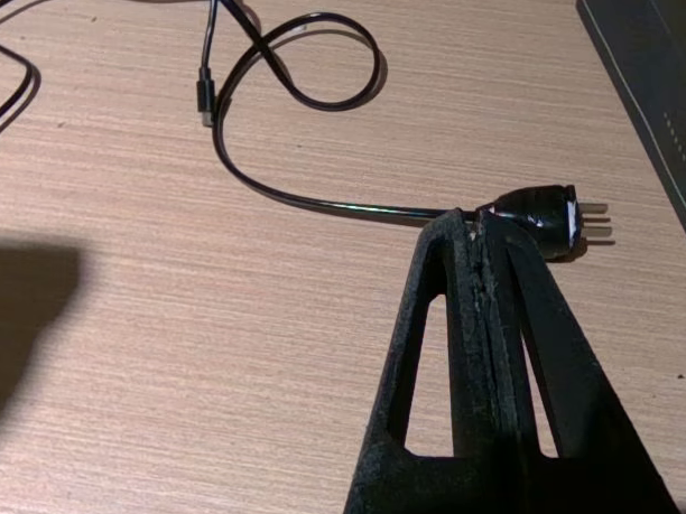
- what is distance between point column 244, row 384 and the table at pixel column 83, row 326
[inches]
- 3.0 inches.
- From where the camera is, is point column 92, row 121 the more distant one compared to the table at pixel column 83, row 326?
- Yes.
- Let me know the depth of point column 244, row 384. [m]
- 0.303 metres.
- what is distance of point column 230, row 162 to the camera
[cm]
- 36.5 centimetres.
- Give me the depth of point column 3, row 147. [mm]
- 378 millimetres.
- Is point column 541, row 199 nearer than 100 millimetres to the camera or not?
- No.
